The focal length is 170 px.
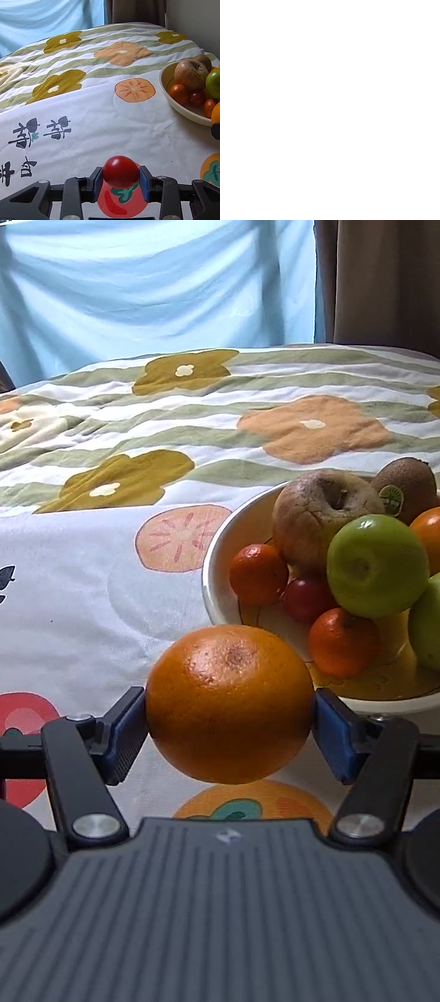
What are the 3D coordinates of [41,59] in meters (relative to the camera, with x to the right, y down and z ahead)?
(-0.417, -0.312, 0.938)

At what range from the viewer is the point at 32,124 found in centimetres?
30.5

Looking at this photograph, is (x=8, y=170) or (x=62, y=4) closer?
(x=8, y=170)

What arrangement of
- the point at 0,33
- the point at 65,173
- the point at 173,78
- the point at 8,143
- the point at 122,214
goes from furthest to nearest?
the point at 0,33
the point at 173,78
the point at 8,143
the point at 65,173
the point at 122,214

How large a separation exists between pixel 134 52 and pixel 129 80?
540 mm

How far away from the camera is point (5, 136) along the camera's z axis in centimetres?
29.0

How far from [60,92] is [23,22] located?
1.061 meters

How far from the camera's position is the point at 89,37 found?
1039mm

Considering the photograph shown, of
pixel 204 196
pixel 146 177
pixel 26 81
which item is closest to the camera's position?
pixel 204 196

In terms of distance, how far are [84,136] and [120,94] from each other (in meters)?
0.117

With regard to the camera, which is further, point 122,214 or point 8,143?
point 8,143

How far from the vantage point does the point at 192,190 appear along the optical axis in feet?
0.275

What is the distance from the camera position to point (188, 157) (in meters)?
0.224

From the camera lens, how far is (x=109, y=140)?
26.1 cm

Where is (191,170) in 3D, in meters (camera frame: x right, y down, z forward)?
(0.115, 0.083, 0.208)

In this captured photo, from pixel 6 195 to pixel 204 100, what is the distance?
372 millimetres

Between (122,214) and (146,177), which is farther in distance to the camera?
(122,214)

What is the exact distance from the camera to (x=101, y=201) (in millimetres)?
193

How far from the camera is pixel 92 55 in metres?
0.854

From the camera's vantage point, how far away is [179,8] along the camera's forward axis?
1091 millimetres

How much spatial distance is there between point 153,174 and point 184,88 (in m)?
0.162

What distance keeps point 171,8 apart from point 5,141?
1482mm

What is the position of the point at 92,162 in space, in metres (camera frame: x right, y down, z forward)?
(-0.026, 0.075, 0.237)
